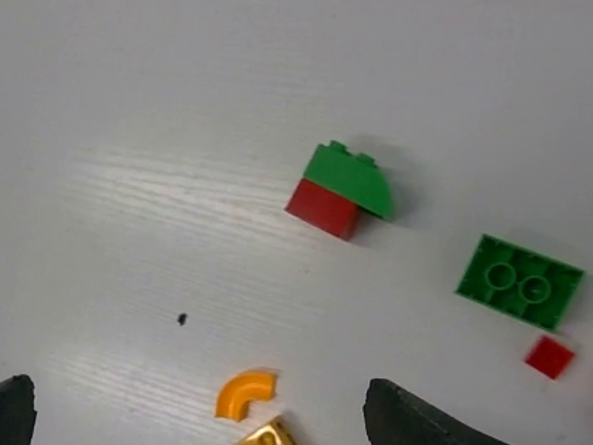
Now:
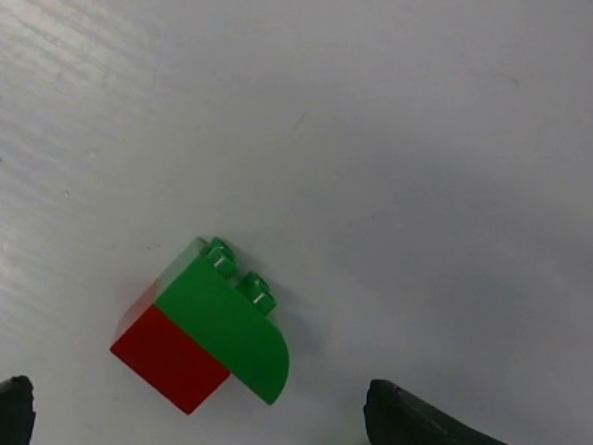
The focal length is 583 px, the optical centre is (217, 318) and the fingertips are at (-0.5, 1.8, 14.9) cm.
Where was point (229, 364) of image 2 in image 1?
[358, 201]
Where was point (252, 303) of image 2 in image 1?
[365, 164]
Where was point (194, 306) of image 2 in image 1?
[328, 173]
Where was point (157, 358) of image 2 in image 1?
[314, 208]
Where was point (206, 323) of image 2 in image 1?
[337, 180]
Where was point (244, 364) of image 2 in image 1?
[367, 199]
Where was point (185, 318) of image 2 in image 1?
[325, 181]
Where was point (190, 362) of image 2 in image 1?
[334, 206]
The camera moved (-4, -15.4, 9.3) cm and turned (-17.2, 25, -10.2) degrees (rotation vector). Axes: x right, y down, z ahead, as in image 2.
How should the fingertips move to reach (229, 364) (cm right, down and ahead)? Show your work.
In image 1: (358, 201)
Lens distortion: small
Corrected for the turn = (358, 201) rotated by (17.2, -25, 10.2) degrees = (137, 10)
Parallax in y = 10 - 364 = -354 px
Pixels from centre = 10 - 318 = -308 px
Depth = (focal length * move down - pixels from centre * move ahead) / parallax = (583 * (-15.4) - (-308) * 9.3) / (-354) = (-8978.2 - (-2864.4)) / (-354) = -6113.8 / (-354) = 17.3 cm
Right of the camera = (x - centre x) * depth / focal length = (229 - 217) * 17.3 / 583 = 0.4 cm
Down from the camera = (y - centre y) * depth / focal length = (364 - 318) * 17.3 / 583 = 1.4 cm
From the fingertips = (right, down, depth) - fingertips = (0.4, 1.4, 17.3) - (-0.5, 1.8, 14.9) = (0.9, -0.4, 2.4) cm
If I closed now, would that point be between the fingertips? no
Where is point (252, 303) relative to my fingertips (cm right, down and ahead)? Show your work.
In image 1: (365, 164)
Lens distortion: small
Corrected for the turn = (365, 164) rotated by (17.2, -25, 10.2) degrees = (153, -31)
Parallax in y = -31 - 303 = -334 px
Pixels from centre = -31 - 318 = -349 px
Depth = (focal length * move down - pixels from centre * move ahead) / parallax = (583 * (-15.4) - (-349) * 9.3) / (-334) = (-8978.2 - (-3245.7)) / (-334) = -5732.5 / (-334) = 17.2 cm
Right of the camera = (x - centre x) * depth / focal length = (252 - 217) * 17.2 / 583 = 1.0 cm
Down from the camera = (y - centre y) * depth / focal length = (303 - 318) * 17.2 / 583 = -0.4 cm
From the fingertips = (right, down, depth) - fingertips = (1.0, -0.4, 17.2) - (-0.5, 1.8, 14.9) = (1.5, -2.2, 2.3) cm
If I closed now, would that point be between the fingertips? no
